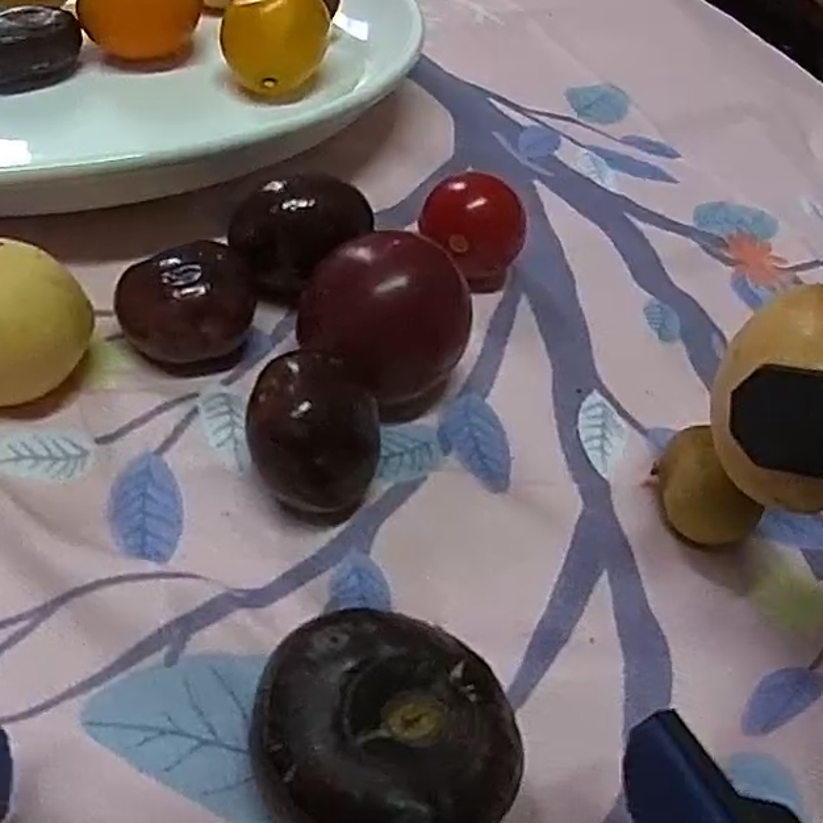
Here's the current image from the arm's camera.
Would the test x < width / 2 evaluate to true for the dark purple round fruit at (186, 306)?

yes

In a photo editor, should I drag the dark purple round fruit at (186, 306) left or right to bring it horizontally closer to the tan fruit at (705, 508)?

right

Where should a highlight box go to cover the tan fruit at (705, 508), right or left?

right

